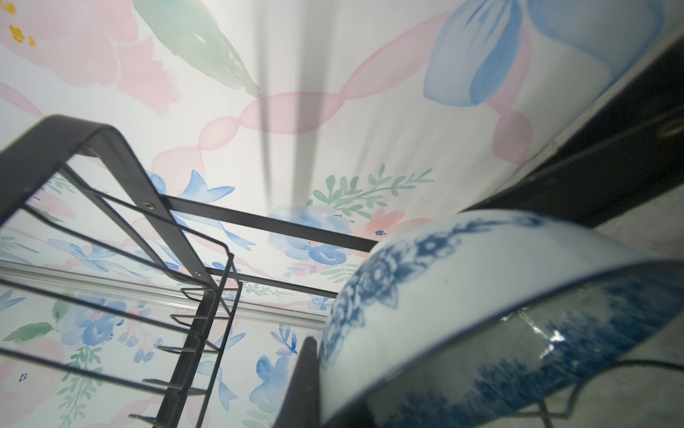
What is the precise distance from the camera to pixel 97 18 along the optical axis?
0.16m

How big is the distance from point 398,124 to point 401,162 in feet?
0.13

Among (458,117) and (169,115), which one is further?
(169,115)

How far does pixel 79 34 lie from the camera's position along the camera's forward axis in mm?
173

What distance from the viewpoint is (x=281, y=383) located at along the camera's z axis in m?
0.60

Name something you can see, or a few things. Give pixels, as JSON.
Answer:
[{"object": "blue-and-white bowl", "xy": [444, 289]}]

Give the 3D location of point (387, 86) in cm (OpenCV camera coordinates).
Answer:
(4.5, -8.5, 17.0)

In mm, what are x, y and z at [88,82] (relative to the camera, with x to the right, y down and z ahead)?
(-200, -106, 203)

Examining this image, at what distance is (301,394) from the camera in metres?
0.06

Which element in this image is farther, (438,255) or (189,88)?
(189,88)

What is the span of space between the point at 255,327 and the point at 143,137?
1.816ft

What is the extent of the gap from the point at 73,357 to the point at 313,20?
0.83m

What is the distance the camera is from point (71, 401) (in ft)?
1.70

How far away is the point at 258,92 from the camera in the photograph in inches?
7.41

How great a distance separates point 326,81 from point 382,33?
46 mm

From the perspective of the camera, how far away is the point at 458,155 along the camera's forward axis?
0.20 metres

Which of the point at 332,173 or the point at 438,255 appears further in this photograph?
the point at 332,173

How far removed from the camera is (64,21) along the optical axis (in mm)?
168
